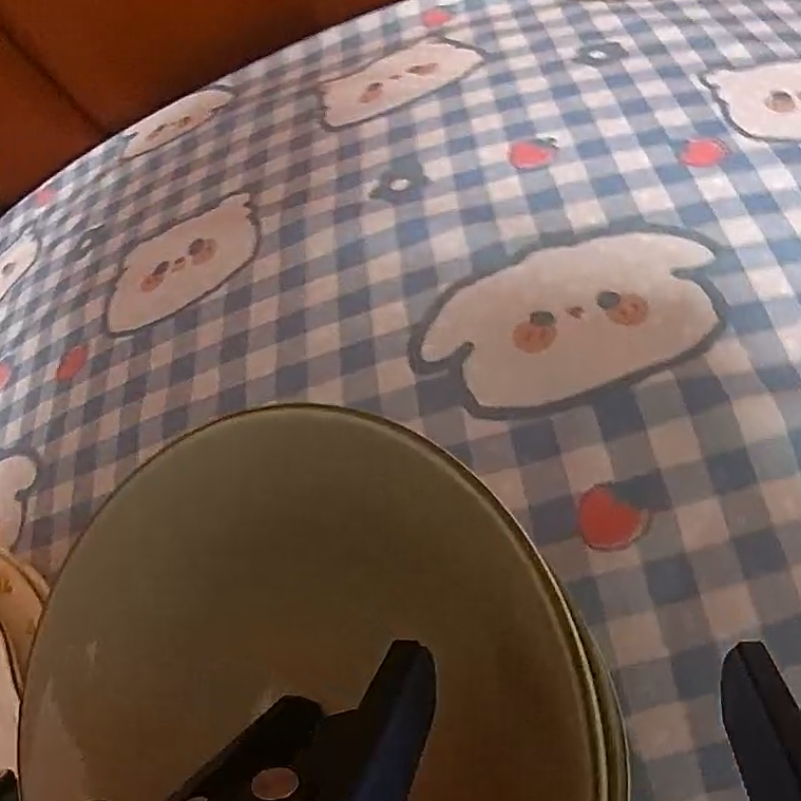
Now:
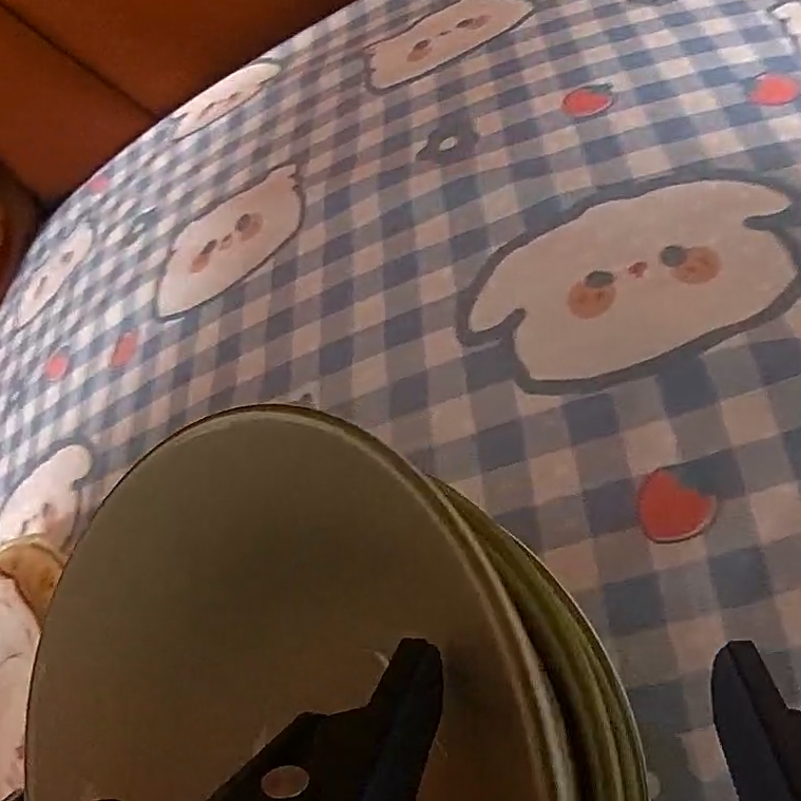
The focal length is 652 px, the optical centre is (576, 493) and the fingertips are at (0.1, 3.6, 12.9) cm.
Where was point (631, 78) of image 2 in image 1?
[573, 134]
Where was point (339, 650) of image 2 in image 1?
[328, 654]
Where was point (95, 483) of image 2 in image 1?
[42, 494]
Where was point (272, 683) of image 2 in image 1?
[258, 688]
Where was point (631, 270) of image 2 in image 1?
[570, 312]
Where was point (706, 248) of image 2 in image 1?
[637, 295]
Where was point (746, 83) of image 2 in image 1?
[678, 145]
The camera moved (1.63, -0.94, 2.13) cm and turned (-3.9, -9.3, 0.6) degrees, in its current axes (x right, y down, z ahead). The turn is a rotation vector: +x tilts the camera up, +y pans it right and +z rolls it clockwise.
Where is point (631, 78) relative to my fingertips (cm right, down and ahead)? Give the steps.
Match in image 1: (573, 134)
Lens distortion: too large to triangulate
Estimated depth ≈ 23.9 cm
Right of the camera ≈ 2.4 cm
Down from the camera ≈ -17.9 cm
Offset = (right, down, depth) − fingertips = (2.4, -17.9, 23.9) − (0.1, 3.6, 12.9) = (2.3, -21.5, 11.0) cm
Between the fingers? no
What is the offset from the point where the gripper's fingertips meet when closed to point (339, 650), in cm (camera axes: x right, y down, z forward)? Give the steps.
Match in image 1: (328, 654)
Lens distortion: large, but it mostly cancels out here
Without the rotation = (328, 654) rotated by (3.9, 9.3, -0.6) degrees = (447, 603)
Disparity in x = 447 − 339 = 108 px
Pixels from centre = 447 − 576 = -129 px
Depth = (focal length × move right − pixels from centre × move ahead) / disparity = (652 × 1.63 − (-129) × 2.13) / 108 = (1062.76 − (-274.77)) / 108 = 1337.53 / 108 = 12.4 cm
Right of the camera ≈ -4.8 cm
Down from the camera ≈ 3.2 cm
Offset = (right, down, depth) − fingertips = (-4.8, 3.2, 12.4) − (0.1, 3.6, 12.9) = (-4.9, -0.4, -0.5) cm
Between the fingers? maybe
